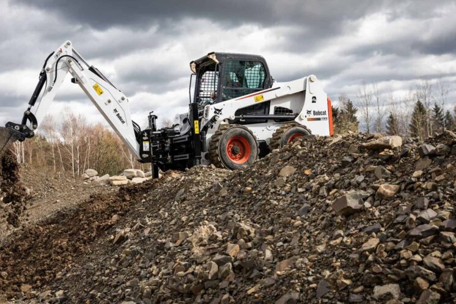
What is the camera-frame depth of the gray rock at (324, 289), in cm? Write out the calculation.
Opposite edges: (322, 279), (322, 296)
Actual span across the view ≈ 15.3 cm
Apparent span = 296 - 279 = 17 px
Focal length ≈ 500 px
Distance = focal length * actual span / apparent span = 500 * 15.3 / 17 = 450.0 cm
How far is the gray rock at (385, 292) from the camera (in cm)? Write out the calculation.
Opposite edges: (372, 291), (400, 291)
Actual span across the view ≈ 23.1 cm
Apparent span = 400 - 372 = 28 px
Distance = focal length * actual span / apparent span = 500 * 23.1 / 28 = 412.5 cm
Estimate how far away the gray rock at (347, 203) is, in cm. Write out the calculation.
Opposite edges: (332, 208), (362, 198)
Actual span across the view ≈ 35.2 cm
Apparent span = sqrt((362 - 332)^2 + (208 - 198)^2) = 32 px
Distance = focal length * actual span / apparent span = 500 * 35.2 / 32 = 550.0 cm
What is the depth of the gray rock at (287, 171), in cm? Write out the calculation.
Opposite edges: (278, 175), (295, 168)
Actual span across the view ≈ 26.7 cm
Apparent span = sqrt((295 - 278)^2 + (175 - 168)^2) = 18 px
Distance = focal length * actual span / apparent span = 500 * 26.7 / 18 = 741.7 cm
